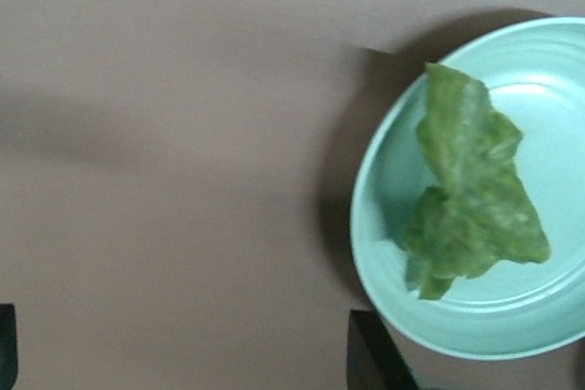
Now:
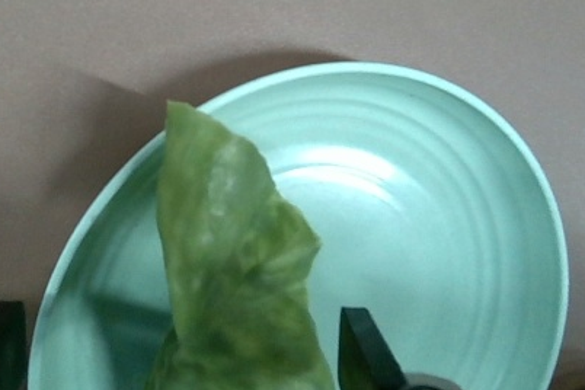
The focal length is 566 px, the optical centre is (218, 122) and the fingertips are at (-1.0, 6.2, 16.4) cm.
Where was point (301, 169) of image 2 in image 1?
[500, 88]
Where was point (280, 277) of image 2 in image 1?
[499, 156]
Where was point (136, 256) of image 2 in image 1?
[396, 153]
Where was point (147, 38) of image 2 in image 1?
[395, 19]
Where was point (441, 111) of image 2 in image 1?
out of view
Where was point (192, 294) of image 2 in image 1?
[454, 169]
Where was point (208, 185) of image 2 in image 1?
[460, 108]
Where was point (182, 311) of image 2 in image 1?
[448, 178]
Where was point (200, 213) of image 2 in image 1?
[456, 124]
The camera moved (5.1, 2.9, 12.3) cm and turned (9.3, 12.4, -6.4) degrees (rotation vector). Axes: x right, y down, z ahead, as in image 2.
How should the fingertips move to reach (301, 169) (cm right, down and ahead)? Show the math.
Match in image 1: (500, 88)
Lens distortion: small
Corrected for the turn = (500, 88) rotated by (-9.3, -12.4, 6.4) degrees = (358, 202)
Disparity in x = 358 − 301 = 57 px
Pixels from centre = 358 − 218 = 140 px
Depth = (focal length × move right − pixels from centre × move ahead) ÷ disparity = (566 × 5.1 − 140 × 12.3) ÷ 57 = (2886.6 − 1722) ÷ 57 = 1164.6 ÷ 57 = 20.4 cm
Right of the camera = (x − centre x) × depth ÷ focal length = (301 − 218) × 20.4 ÷ 566 = 3.0 cm
Down from the camera = (y − centre y) × depth ÷ focal length = (169 − 122) × 20.4 ÷ 566 = 1.7 cm
From the fingertips = (right, down, depth) − fingertips = (3.0, 1.7, 20.4) − (-1.0, 6.2, 16.4) = (4.0, -4.5, 4.0) cm
Would closing now pinch that exact spot? no
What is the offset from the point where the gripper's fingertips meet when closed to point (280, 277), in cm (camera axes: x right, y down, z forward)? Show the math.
Match in image 1: (499, 156)
Lens distortion: small
Corrected for the turn = (499, 156) rotated by (-9.3, -12.4, 6.4) degrees = (354, 267)
Disparity in x = 354 − 280 = 74 px
Pixels from centre = 354 − 218 = 136 px
Depth = (focal length × move right − pixels from centre × move ahead) ÷ disparity = (566 × 5.1 − 136 × 12.3) ÷ 74 = (2886.6 − 1672.8) ÷ 74 = 1213.8 ÷ 74 = 16.4 cm
Right of the camera = (x − centre x) × depth ÷ focal length = (280 − 218) × 16.4 ÷ 566 = 1.8 cm
Down from the camera = (y − centre y) × depth ÷ focal length = (277 − 122) × 16.4 ÷ 566 = 4.5 cm
From the fingertips = (right, down, depth) − fingertips = (1.8, 4.5, 16.4) − (-1.0, 6.2, 16.4) = (2.8, -1.7, 0.0) cm
Would closing now pinch that exact spot? maybe
